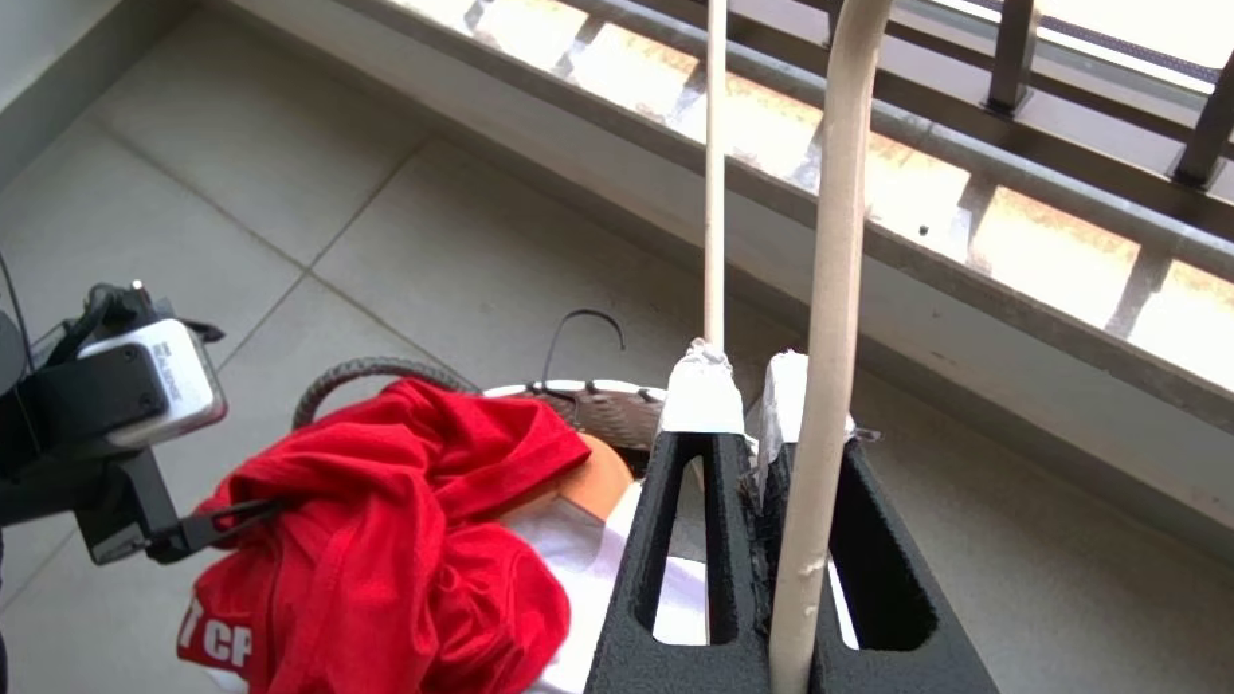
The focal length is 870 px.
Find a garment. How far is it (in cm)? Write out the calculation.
Position in the image: (382, 608)
Edge pixels: (270, 448), (529, 683)
Span in the image = √((529 − 270)² + (683 − 448)²) = 350 px
Real span ≈ 19.6 cm
Depth = focal length × real span ÷ span in the image = 870 × 19.6 ÷ 350 = 48.7 cm
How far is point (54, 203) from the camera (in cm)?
131.0
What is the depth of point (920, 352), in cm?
81.1
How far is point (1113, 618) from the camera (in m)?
0.776
